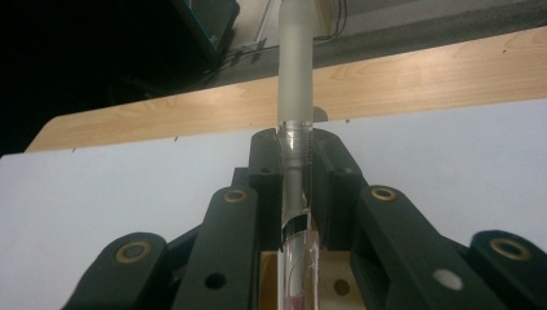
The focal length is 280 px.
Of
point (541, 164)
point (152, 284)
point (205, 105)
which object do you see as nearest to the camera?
point (152, 284)

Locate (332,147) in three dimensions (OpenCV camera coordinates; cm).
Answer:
(2.0, -0.2, 9.7)

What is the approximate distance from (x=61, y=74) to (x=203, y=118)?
1.14 metres

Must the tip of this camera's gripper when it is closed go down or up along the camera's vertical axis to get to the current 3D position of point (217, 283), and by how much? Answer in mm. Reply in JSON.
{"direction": "down", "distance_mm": 17}

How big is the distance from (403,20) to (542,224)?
1301 mm

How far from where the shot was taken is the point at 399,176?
0.21 meters

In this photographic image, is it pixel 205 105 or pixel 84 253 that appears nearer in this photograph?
pixel 84 253

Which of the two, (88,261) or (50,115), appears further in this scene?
(50,115)

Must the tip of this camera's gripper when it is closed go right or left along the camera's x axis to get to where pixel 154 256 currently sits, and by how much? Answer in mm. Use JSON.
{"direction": "left", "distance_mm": 33}

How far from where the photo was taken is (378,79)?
29.6cm

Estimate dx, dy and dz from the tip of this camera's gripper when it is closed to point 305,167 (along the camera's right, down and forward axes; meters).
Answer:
(0.003, -0.002, -0.011)

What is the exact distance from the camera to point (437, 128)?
0.22 m

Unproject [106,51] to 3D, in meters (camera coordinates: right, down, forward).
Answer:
(-0.723, -0.450, 1.209)

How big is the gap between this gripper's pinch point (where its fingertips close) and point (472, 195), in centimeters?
14.7

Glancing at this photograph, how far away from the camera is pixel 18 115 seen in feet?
3.46

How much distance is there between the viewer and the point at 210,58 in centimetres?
143.5

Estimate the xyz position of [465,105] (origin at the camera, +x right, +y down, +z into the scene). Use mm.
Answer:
(169, -43, 245)

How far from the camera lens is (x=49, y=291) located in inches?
10.95

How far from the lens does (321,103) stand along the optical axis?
1.018 feet

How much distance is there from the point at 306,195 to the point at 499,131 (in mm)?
188

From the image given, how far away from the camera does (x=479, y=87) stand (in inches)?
9.82

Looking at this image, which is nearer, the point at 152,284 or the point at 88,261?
the point at 152,284

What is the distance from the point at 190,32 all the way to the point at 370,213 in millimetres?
1428

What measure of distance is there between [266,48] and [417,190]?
1.43 meters

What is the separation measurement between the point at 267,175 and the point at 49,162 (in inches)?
19.00

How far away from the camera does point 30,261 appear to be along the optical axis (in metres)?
0.31

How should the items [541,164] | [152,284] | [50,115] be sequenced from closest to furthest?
[152,284], [541,164], [50,115]
